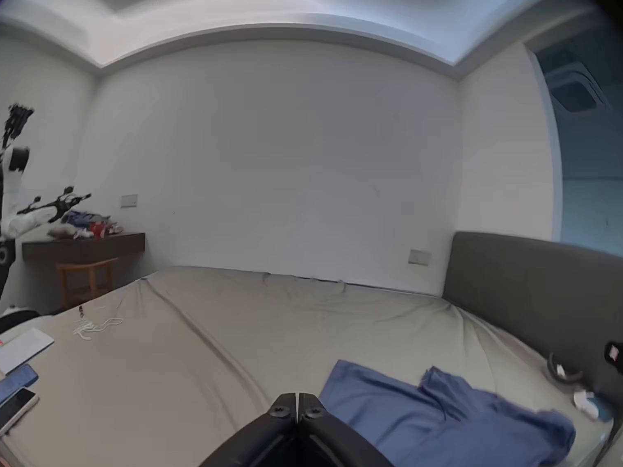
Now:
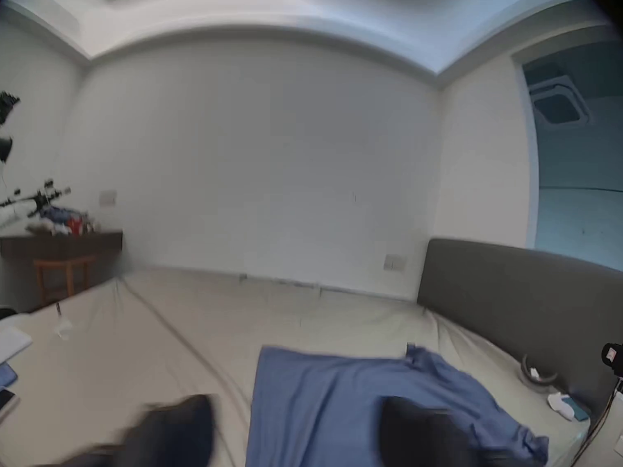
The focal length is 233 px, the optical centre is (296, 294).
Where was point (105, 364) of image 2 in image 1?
[127, 364]
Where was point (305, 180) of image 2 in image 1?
[325, 176]
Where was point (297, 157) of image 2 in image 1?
[316, 152]
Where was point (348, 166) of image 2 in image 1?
[368, 160]
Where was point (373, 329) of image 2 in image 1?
[398, 326]
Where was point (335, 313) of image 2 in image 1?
[359, 310]
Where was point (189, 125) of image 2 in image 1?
[206, 125]
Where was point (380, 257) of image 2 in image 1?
[404, 252]
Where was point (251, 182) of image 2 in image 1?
[271, 180]
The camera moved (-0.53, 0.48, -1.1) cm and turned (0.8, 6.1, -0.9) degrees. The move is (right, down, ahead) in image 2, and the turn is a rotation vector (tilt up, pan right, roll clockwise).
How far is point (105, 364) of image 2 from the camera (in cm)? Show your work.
Match in image 1: (127, 364)
Lens distortion: too large to triangulate
Depth by eye: about 41.3 cm
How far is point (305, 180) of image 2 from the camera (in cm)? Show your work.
Match in image 1: (325, 176)
Lens distortion: too large to triangulate
Depth by eye: about 139.1 cm
